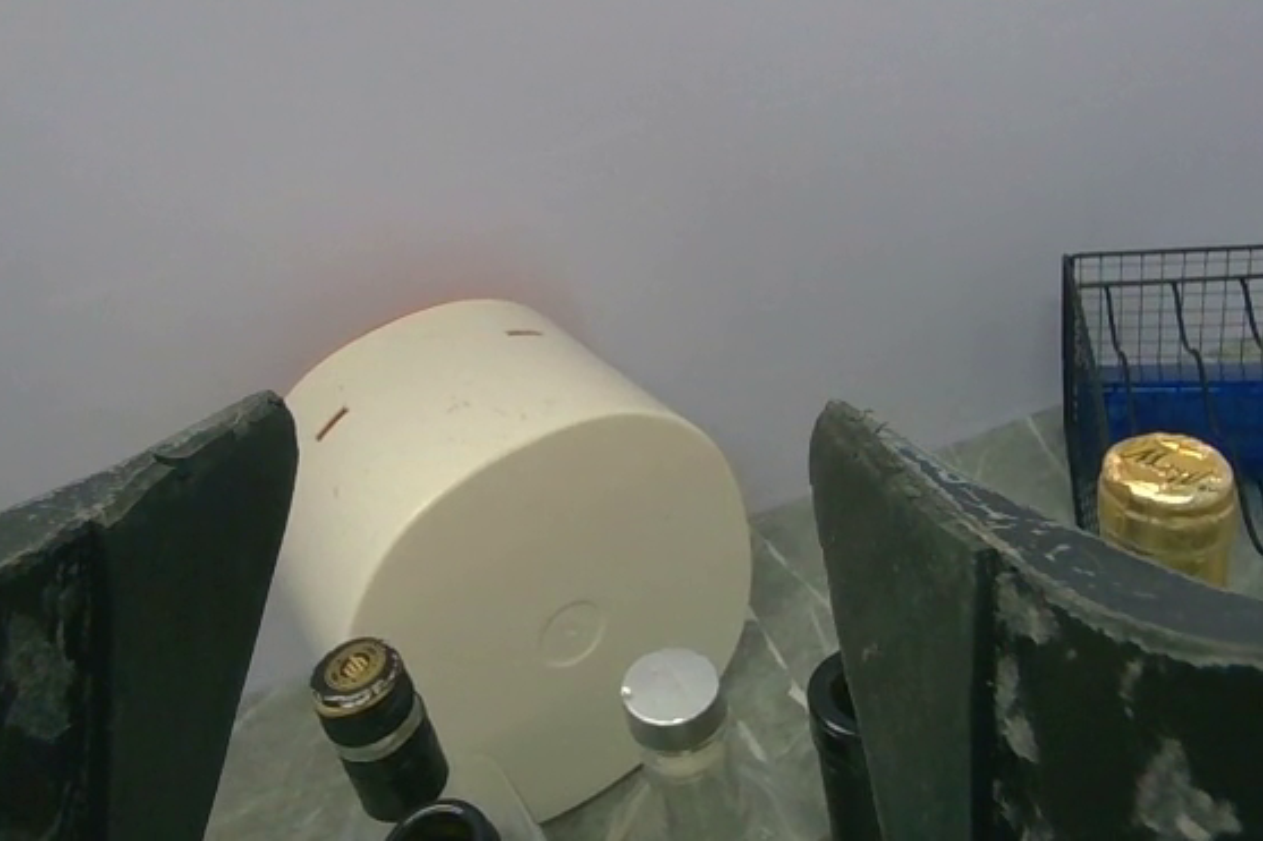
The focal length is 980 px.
The depth of the gold-capped bottle at (1168, 495) is 0.224 meters.
The estimated width of the silver cap is 0.030 meters.
The estimated depth of the silver cap from the camera is 0.315 meters.
